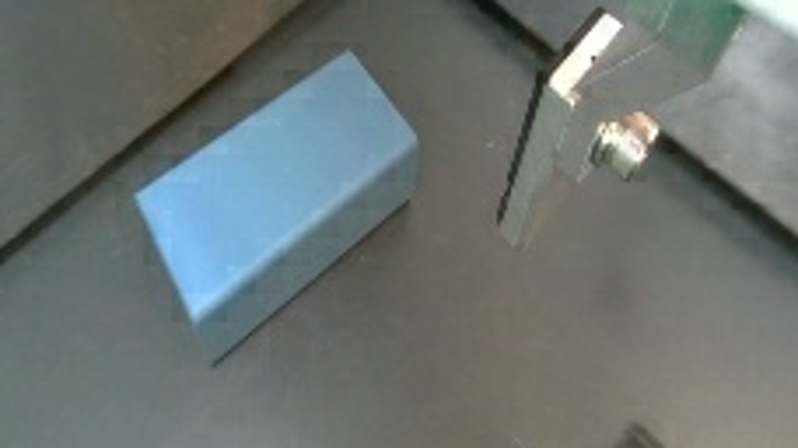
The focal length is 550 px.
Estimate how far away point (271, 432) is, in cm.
19.7
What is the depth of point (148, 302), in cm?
21.8
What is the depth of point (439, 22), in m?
0.296
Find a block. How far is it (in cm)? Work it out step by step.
Pixel: (253, 218)
Opposite edges: (172, 280), (403, 122)
Size in pixels = sqrt((403 - 172)^2 + (280 - 122)^2) = 280 px
Actual size ≈ 9.9 cm
Distance from the camera = focal length * actual size / size in pixels = 550 * 9.9 / 280 = 19.4 cm
